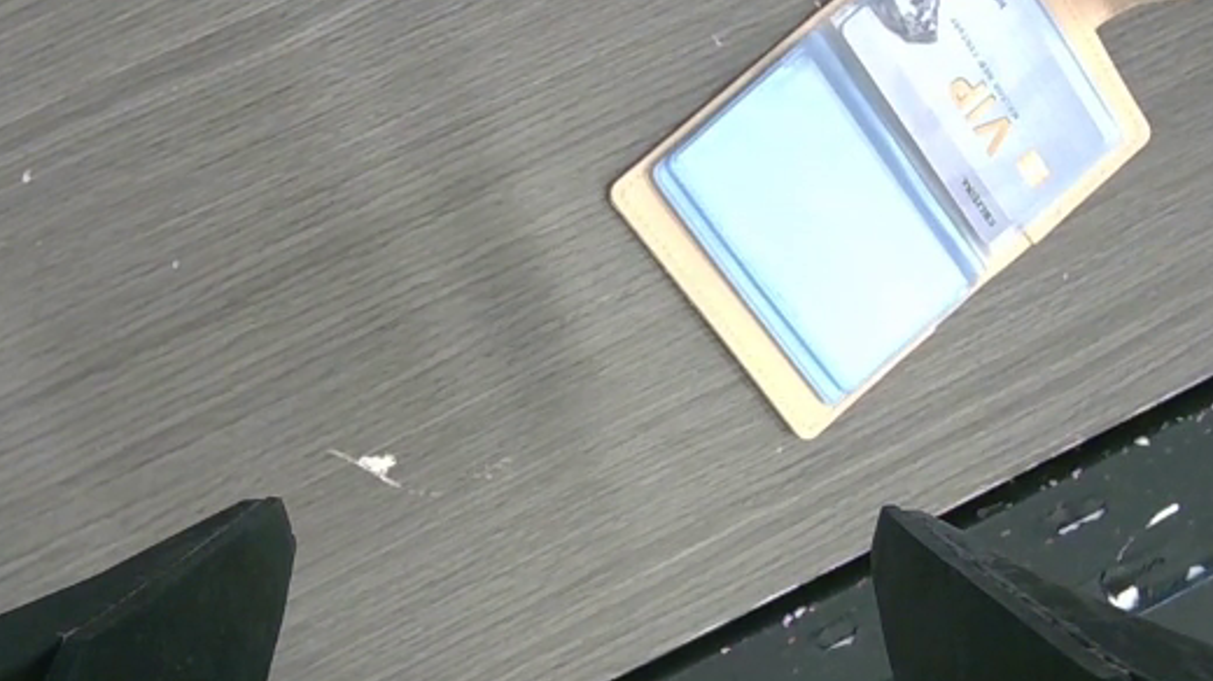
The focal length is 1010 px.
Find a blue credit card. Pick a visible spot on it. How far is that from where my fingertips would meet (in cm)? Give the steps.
Where the fingertips would meet: pixel (575, 521), depth ≈ 14.9 cm
Blue credit card: pixel (882, 162), depth ≈ 31.3 cm
Forward = object depth − fingertip depth = 31.3 − 14.9 = 16.4 cm
Right of the fingertips ≈ 9.2 cm
Down from the fingertips ≈ -9.1 cm
Distance = √(forward² + right² + down²) = √(16.4² + 9.2² + (-9.1)²) = 20.9 cm
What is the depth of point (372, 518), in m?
0.31
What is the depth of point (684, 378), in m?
0.32
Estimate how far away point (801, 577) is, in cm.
34.2
